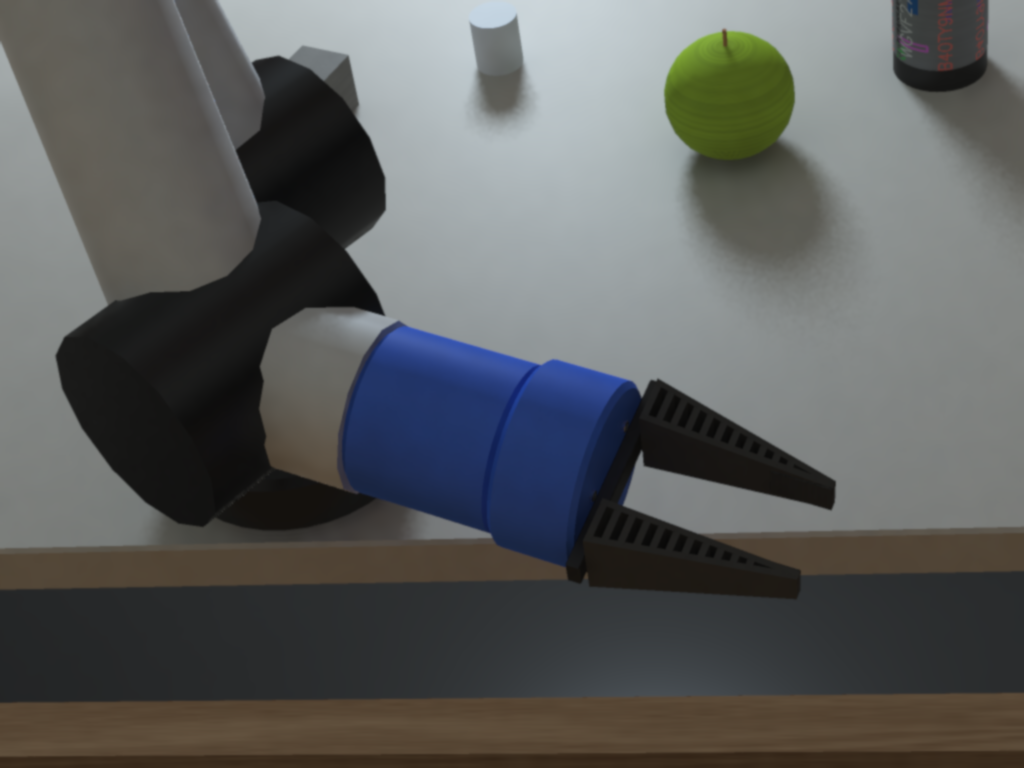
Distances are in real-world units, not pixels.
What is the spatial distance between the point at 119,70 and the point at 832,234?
1.481ft

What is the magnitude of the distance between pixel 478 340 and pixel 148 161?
1.027 feet

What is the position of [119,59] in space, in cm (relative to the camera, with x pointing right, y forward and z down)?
(-15.8, 88.8, -13.1)

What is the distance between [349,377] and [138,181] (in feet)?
0.386

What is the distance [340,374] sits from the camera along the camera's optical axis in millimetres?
871

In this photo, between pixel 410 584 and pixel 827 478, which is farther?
pixel 410 584

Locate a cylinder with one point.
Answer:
(496, 38)

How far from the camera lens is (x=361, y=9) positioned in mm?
1420

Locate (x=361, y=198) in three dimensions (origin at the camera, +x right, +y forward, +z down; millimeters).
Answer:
(-69, 1009, -85)

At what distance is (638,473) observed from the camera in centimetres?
107.6

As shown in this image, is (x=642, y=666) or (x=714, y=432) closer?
(x=714, y=432)

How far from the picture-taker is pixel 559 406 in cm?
84.7

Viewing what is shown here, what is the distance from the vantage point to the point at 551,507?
842mm

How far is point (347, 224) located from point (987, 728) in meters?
0.485

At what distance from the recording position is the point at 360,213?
101.6 centimetres

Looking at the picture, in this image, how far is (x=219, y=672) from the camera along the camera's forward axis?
1939 millimetres

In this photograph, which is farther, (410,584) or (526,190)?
(410,584)

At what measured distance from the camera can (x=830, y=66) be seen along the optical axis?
4.287 feet
